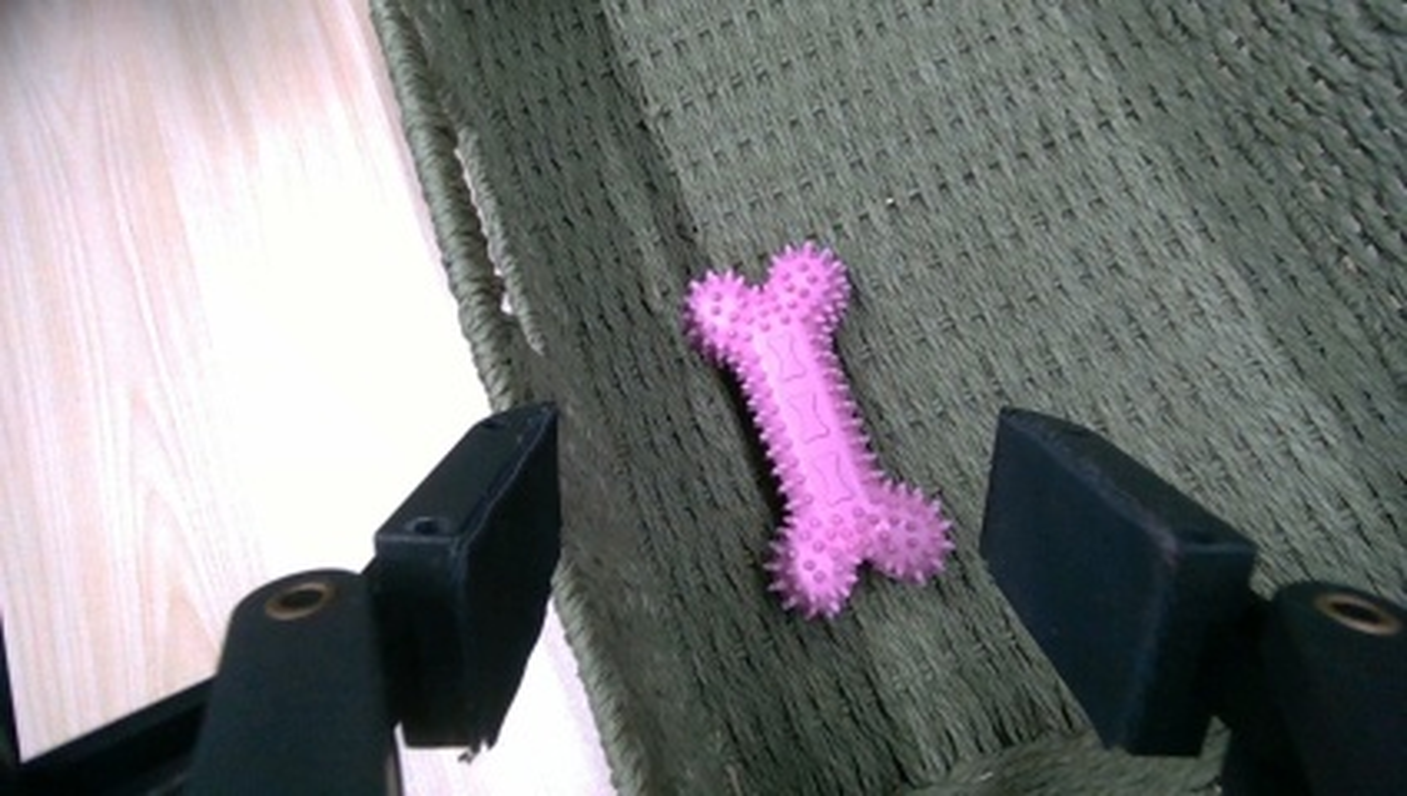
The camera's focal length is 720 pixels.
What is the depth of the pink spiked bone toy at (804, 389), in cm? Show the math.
Real span ≈ 9.3 cm
Edges: (767, 279), (862, 558)
Span in the image = √((862 - 767)² + (558 - 279)²) = 295 px
Depth = focal length × real span / span in the image = 720 × 9.3 / 295 = 22.7 cm
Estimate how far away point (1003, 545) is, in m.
0.099
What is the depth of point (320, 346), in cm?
28.7
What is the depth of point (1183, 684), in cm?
6.9
